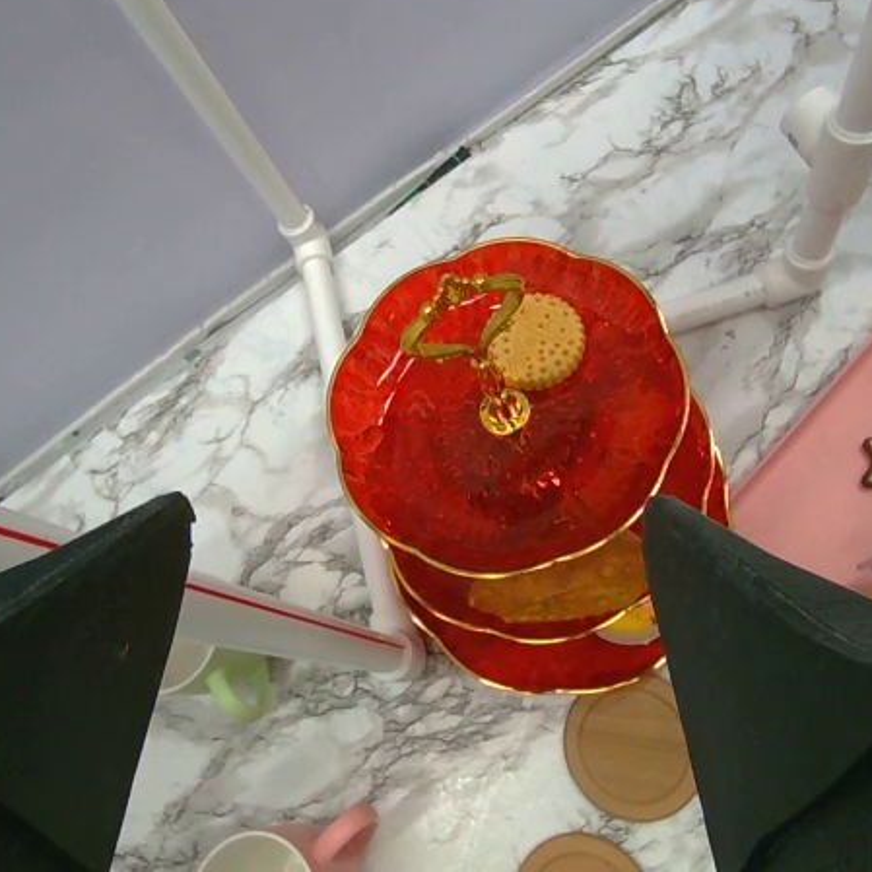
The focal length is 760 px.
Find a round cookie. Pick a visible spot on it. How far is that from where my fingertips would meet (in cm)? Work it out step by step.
Where the fingertips would meet: at (414, 512), depth ≈ 14.9 cm
Round cookie: at (535, 352), depth ≈ 35.3 cm
Forward = object depth − fingertip depth = 35.3 − 14.9 = 20.4 cm
Right of the fingertips ≈ 4.6 cm
Down from the fingertips ≈ -4.8 cm
Total distance = √(forward² + right² + down²) = √(20.4² + 4.6² + (-4.8)²) = 21.5 cm
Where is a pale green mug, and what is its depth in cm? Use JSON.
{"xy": [230, 676], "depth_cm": 49.3}
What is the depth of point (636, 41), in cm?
70.3
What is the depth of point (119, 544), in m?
0.117
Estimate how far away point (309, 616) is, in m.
0.364
